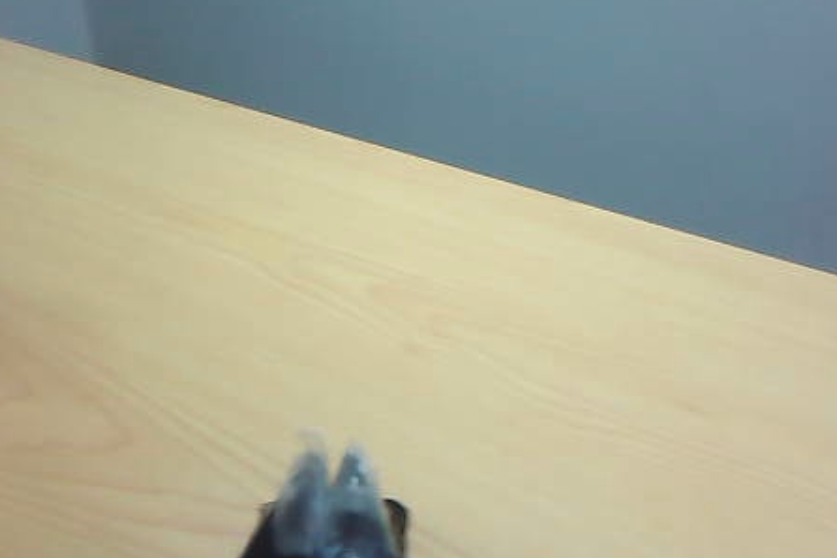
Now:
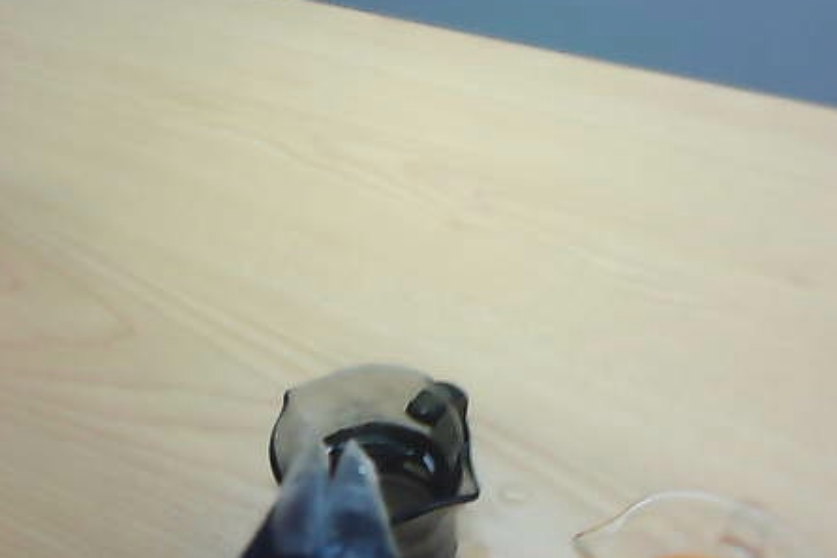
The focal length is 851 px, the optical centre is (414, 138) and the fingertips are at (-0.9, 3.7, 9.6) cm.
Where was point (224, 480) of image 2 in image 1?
out of view
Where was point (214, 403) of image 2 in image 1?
[201, 508]
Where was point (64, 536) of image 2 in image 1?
out of view
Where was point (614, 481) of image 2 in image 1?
out of view
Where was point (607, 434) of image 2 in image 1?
[525, 546]
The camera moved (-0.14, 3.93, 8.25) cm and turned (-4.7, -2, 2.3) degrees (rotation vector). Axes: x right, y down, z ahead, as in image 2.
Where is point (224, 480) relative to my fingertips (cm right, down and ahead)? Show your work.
Match in image 1: out of view, so can't triangulate
Depth: about 31.3 cm
Right of the camera = (x - centre x) * depth / focal length = (224 - 414) * 31.3 / 851 = -7.0 cm
Down from the camera = (y - centre y) * depth / focal length = (480 - 138) * 31.3 / 851 = 12.6 cm
From the fingertips = (right, down, depth) - fingertips = (-7.0, 12.6, 31.3) - (-0.9, 3.7, 9.6) = (-6.1, 8.9, 21.7) cm
Between the fingers? no
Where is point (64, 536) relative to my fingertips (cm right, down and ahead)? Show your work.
Match in image 1: out of view, so can't triangulate
Depth: about 29.4 cm
Right of the camera: about -12.0 cm
Down from the camera: about 13.6 cm
From the fingertips = (right, down, depth) - fingertips = (-12.0, 13.6, 29.4) - (-0.9, 3.7, 9.6) = (-11.1, 9.9, 19.8) cm
Between the fingers? no
